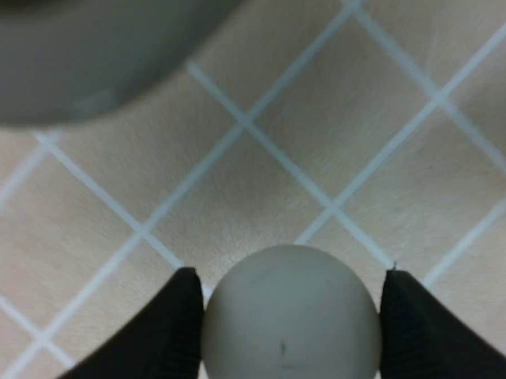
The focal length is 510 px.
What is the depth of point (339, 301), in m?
0.102
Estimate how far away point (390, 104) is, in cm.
16.8
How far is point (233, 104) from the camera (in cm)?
16.6
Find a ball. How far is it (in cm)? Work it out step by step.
Location: (292, 318)
Edge pixels: (205, 312), (377, 312)
Apparent size = 377 - 205 = 172 px
Physical size ~ 3.6 cm
Distance = focal length * physical size / apparent size = 510 * 3.6 / 172 = 10.7 cm
